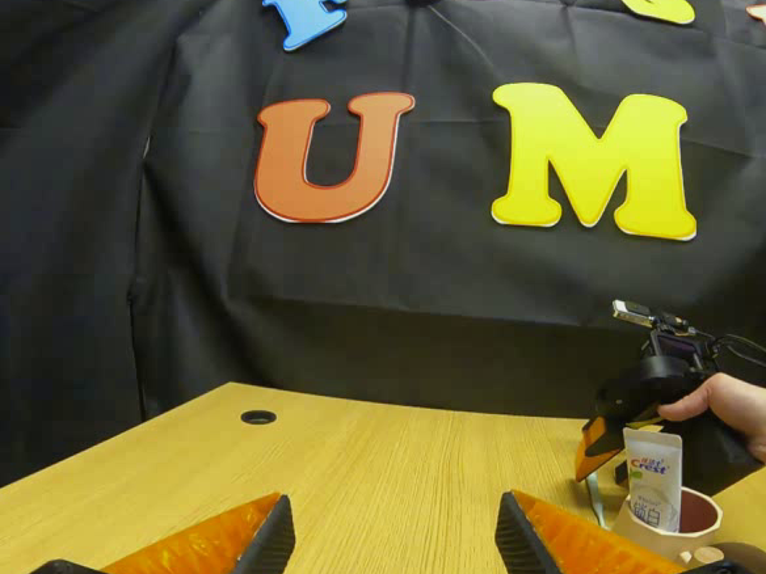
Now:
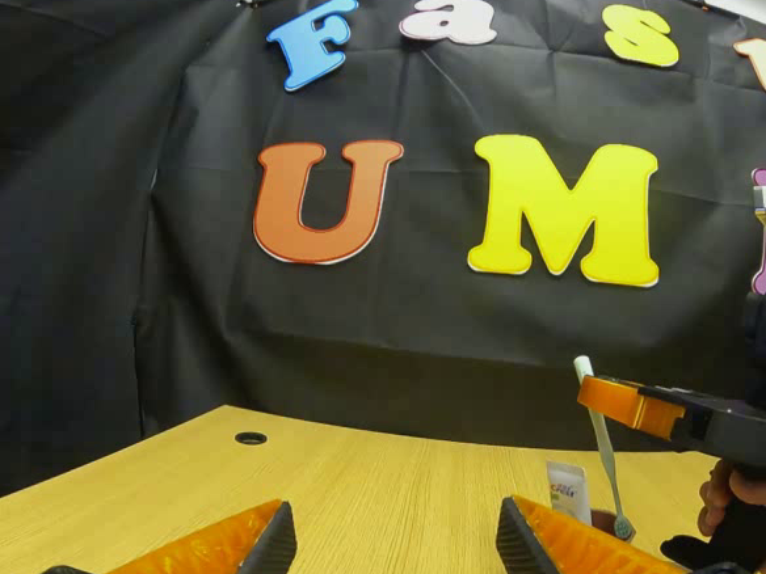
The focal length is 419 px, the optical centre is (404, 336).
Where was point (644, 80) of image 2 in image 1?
[663, 36]
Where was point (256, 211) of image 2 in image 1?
[257, 171]
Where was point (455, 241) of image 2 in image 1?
[477, 193]
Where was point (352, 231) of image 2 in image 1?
[362, 186]
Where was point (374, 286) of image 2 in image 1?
[389, 243]
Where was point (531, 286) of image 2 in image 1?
[562, 239]
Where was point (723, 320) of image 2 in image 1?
[763, 277]
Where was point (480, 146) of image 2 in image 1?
[499, 94]
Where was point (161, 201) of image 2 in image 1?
[155, 168]
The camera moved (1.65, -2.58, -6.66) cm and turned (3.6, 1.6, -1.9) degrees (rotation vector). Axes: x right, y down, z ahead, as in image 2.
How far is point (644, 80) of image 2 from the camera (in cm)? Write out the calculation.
Same point in image 1: (663, 36)
Lens distortion: too large to triangulate
Depth by eye ≈ 61.7 cm
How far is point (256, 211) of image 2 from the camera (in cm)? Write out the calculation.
Same point in image 1: (257, 171)
Lens distortion: too large to triangulate
Depth by eye ≈ 76.1 cm
